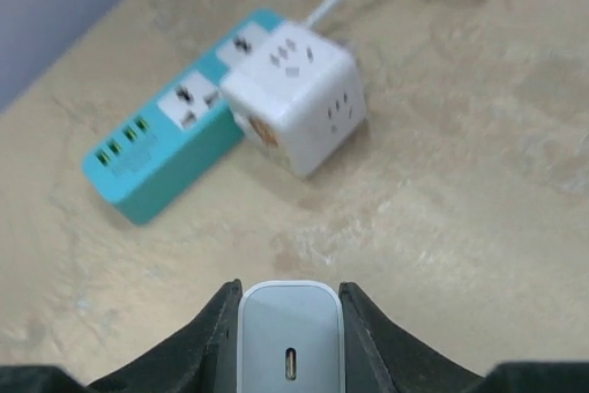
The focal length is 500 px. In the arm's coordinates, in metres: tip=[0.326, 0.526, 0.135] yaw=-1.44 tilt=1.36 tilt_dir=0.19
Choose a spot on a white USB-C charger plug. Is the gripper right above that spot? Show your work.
White USB-C charger plug: at (291, 385)
Spot straight below the gripper: (292, 295)
Offset right in the image: about 0.003 m
Offset up in the image: about -0.028 m
Image right, in the arm's axes = (cos(yaw), sin(yaw)) = (cos(-1.44), sin(-1.44)) = (0.130, -0.991)
Image up, in the arm's axes = (-sin(yaw), cos(yaw)) = (0.991, 0.130)
Move = offset right * image right + offset up * image up = 0.003 * (0.130, -0.991) + (-0.028) * (0.991, 0.130) = (-0.027, -0.007) m
New position = tip + move = (0.326, 0.526) + (-0.027, -0.007) = (0.299, 0.519) m
Length of the move = sqrt((-0.027)^2 + (-0.007)^2) = 0.028 m
Lined up (within 0.02 m)? 0.028 >= 0.02, so no
